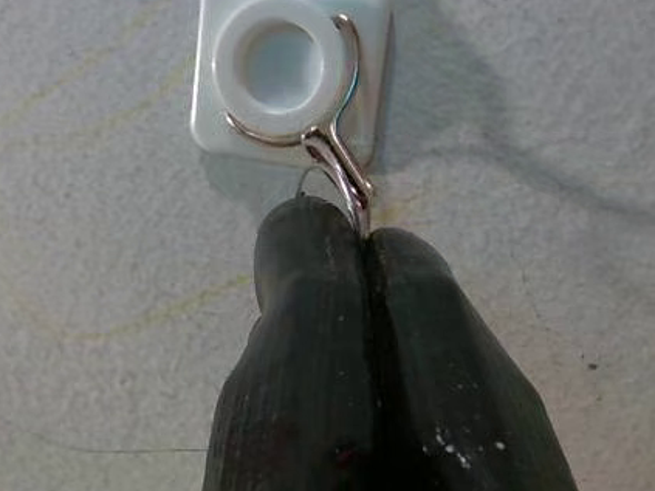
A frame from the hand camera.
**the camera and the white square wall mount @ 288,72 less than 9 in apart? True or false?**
true

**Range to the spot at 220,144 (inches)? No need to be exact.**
about 6 in

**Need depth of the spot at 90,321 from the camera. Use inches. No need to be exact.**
about 7 in

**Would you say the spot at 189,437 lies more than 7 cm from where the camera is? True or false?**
true

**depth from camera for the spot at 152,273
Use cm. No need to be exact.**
about 16 cm

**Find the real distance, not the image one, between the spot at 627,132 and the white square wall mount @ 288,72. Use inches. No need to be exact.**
about 3 in

